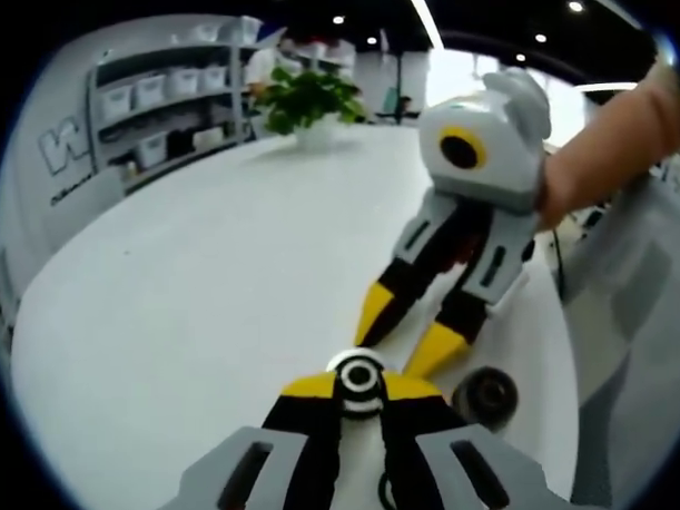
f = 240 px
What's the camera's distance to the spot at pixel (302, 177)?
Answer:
474mm.
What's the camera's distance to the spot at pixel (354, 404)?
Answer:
107mm.
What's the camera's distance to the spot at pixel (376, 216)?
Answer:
316mm.
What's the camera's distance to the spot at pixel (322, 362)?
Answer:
149mm.
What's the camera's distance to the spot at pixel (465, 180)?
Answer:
118mm.
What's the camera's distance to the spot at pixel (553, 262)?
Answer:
220mm.
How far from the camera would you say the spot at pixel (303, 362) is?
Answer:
149mm.
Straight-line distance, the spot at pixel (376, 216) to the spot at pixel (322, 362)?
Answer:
218mm.
